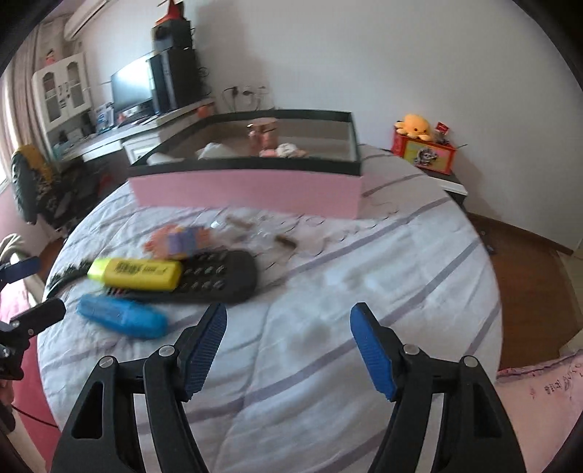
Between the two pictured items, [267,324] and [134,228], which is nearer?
[267,324]

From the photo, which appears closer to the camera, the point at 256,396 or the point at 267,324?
the point at 256,396

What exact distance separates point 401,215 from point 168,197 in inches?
10.13

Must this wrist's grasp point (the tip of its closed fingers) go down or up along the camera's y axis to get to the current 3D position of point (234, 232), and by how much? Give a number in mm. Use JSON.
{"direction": "up", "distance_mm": 51}

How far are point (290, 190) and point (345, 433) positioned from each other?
0.189m

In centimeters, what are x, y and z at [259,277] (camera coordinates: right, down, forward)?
(-2.0, 2.0, 16.3)

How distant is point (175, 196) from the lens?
0.231m

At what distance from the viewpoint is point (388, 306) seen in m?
0.136

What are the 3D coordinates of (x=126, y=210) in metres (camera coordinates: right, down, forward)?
(-0.218, -0.053, 0.248)

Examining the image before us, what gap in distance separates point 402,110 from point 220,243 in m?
1.263

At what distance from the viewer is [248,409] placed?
97 mm

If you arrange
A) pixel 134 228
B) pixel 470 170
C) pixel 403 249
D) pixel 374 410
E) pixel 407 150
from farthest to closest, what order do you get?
pixel 470 170 → pixel 407 150 → pixel 134 228 → pixel 403 249 → pixel 374 410

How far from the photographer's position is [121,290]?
143 millimetres

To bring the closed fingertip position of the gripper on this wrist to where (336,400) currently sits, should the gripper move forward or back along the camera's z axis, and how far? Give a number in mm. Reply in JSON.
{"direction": "back", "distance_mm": 31}

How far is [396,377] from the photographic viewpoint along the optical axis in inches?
2.39

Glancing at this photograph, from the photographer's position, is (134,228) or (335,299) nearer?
(335,299)

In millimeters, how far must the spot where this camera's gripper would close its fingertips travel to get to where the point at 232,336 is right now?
40

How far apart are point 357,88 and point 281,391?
1.299m

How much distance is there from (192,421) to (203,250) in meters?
0.122

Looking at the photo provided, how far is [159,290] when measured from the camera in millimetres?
143

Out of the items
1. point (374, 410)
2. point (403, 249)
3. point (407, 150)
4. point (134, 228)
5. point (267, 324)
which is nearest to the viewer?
point (374, 410)

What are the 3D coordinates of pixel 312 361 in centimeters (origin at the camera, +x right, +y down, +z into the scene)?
(1.5, 6.3, 11.6)

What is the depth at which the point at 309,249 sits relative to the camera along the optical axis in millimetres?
180

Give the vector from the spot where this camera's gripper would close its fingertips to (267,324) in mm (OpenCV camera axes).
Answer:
(-13, 10, 6)

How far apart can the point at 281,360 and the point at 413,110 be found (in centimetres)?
134.0

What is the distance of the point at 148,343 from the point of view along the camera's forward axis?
0.125 m

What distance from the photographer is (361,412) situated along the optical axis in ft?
0.299
